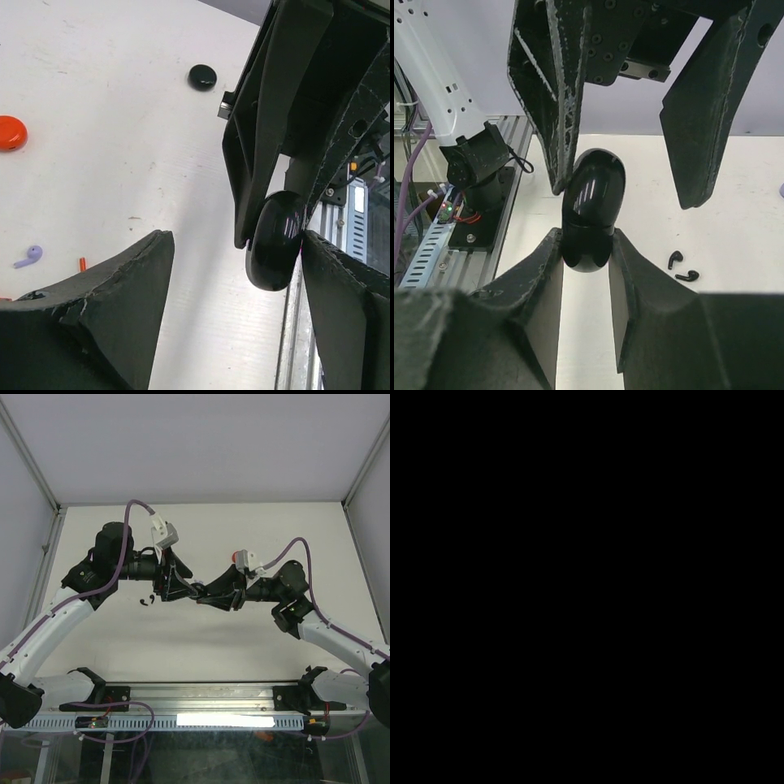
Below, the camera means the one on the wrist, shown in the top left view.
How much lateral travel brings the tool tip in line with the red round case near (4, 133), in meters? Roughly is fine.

Left: 0.30 meters

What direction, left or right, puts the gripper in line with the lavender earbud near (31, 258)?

Left

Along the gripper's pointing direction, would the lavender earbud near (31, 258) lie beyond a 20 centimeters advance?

No

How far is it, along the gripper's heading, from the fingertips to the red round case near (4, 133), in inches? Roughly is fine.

10 inches

